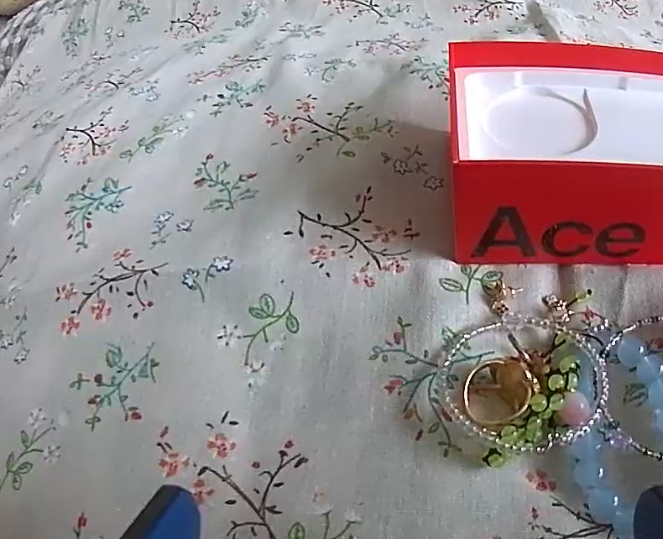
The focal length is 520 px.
Where in the image can you see the floral bedspread?
<184, 254>

Which of these two is further from the camera: the spot at <162, 75>, the spot at <420, 331>?
spot at <162, 75>

What's the distance to the spot at <656, 383> from the camera position in inches? Roughly is fine.
6

